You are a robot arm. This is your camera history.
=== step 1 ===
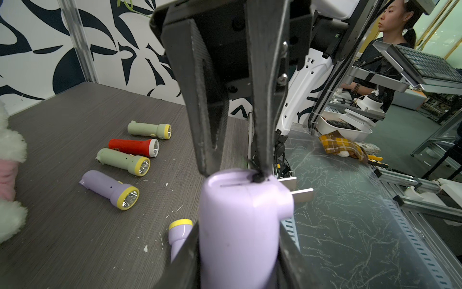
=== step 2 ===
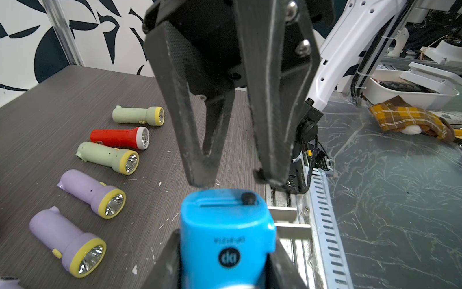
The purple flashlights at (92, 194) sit 315 mm from the camera.
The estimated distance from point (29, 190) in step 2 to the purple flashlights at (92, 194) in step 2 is 147 mm.
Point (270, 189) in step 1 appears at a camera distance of 68 mm.
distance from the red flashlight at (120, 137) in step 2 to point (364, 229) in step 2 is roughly 504 mm
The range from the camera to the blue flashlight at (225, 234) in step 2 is 70 mm.
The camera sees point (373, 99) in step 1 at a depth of 1098 mm.
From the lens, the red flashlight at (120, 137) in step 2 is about 402 mm away.
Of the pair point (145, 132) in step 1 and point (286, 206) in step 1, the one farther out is point (145, 132) in step 1.
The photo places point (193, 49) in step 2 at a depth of 113 mm.
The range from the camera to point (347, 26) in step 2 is 314 mm.
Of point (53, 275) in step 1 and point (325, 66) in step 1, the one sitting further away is point (325, 66) in step 1.
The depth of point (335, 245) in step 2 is 352 mm.
